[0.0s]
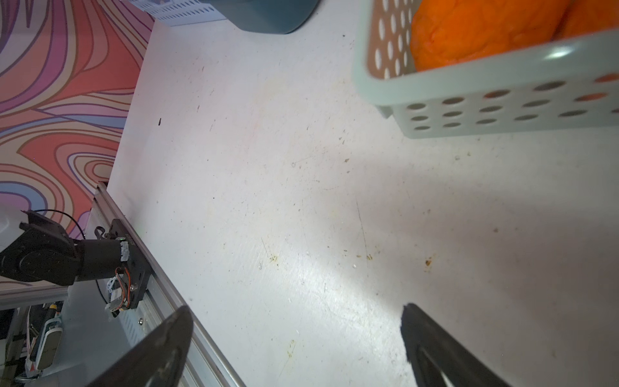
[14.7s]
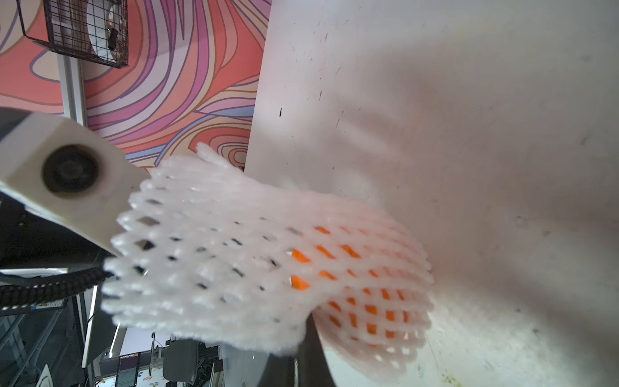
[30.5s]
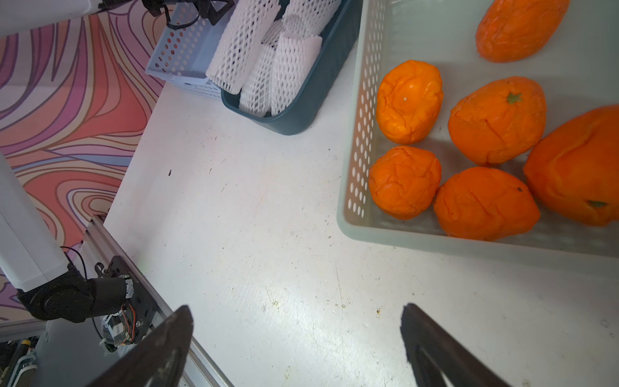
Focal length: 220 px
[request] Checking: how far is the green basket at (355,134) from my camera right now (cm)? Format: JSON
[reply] {"answer_cm": 20.9}
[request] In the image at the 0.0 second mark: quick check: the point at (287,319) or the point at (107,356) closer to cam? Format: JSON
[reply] {"answer": "point at (287,319)"}
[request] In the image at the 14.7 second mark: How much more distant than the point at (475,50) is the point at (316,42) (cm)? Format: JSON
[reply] {"answer_cm": 16.4}
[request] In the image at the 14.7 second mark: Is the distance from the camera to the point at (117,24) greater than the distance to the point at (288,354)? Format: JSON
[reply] {"answer": true}
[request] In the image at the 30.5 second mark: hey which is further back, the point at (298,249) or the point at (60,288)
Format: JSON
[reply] {"answer": "point at (60,288)"}
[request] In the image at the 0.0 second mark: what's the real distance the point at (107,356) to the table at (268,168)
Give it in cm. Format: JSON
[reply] {"answer_cm": 44.9}
